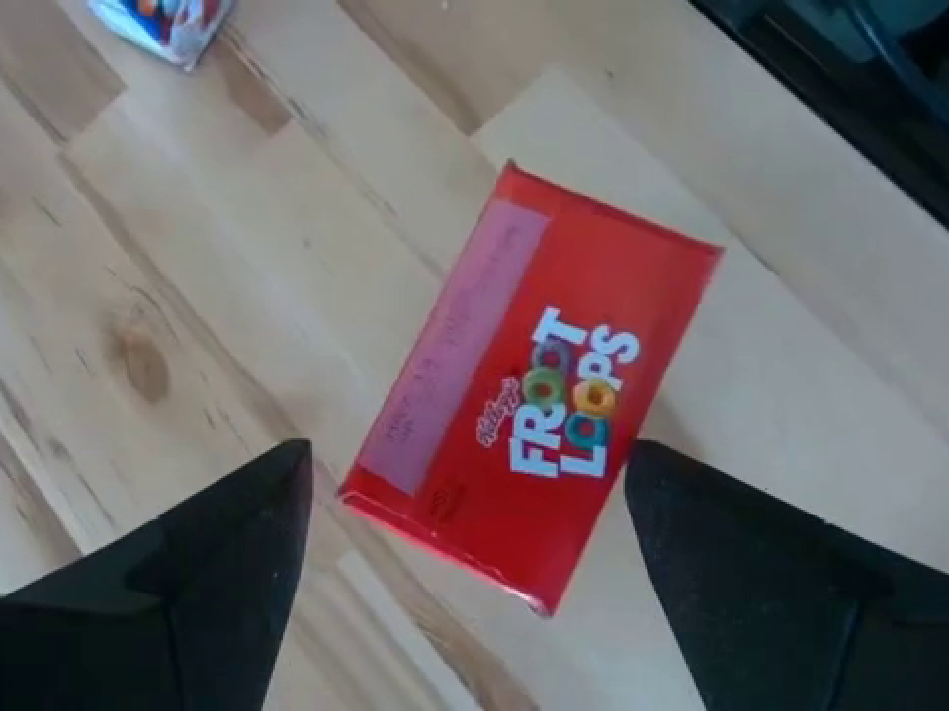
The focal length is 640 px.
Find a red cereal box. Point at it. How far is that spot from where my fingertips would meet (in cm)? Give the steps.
Where the fingertips would meet: pixel (481, 473), depth ~ 11.0 cm
Red cereal box: pixel (493, 455), depth ~ 10.8 cm
Ahead = object depth - fingertip depth = 10.8 - 11.0 = -0.2 cm
Right of the fingertips ~ 0.2 cm
Down from the fingertips ~ -0.3 cm
Straight-line distance = sqrt(ahead**2 + right**2 + down**2) = sqrt((-0.2)**2 + 0.2**2 + (-0.3)**2) = 0.4 cm
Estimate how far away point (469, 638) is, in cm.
22.4
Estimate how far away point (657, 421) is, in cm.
22.3
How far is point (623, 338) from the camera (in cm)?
10.8
